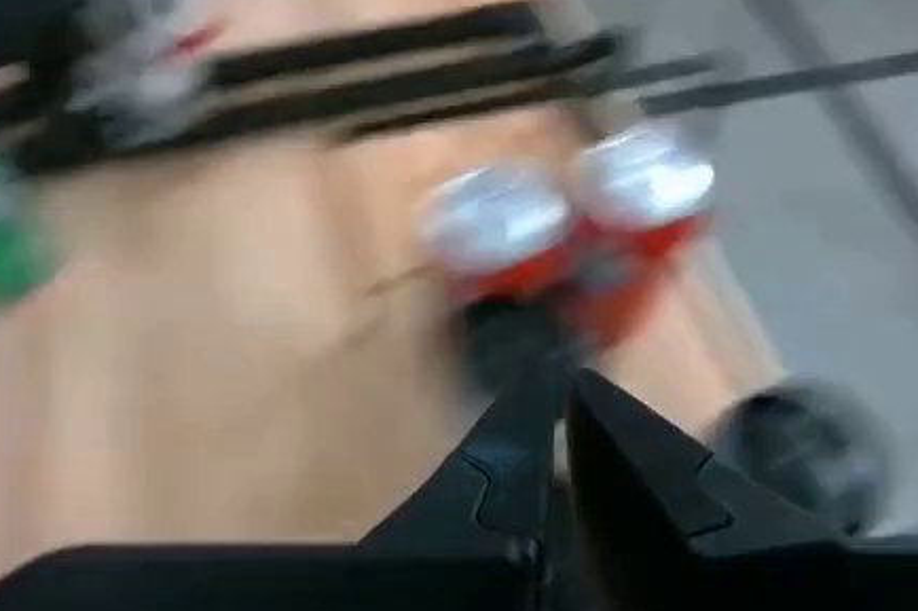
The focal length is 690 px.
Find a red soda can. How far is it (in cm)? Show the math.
Location: (496, 229)
Endpoints: (438, 265), (565, 201)
Size in the image = sqrt((565 - 438)**2 + (265 - 201)**2) = 142 px
Physical size ~ 6.2 cm
Depth = focal length * physical size / size in the image = 690 * 6.2 / 142 = 30.1 cm
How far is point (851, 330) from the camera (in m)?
1.443
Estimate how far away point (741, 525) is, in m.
0.060
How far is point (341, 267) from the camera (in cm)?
46.6
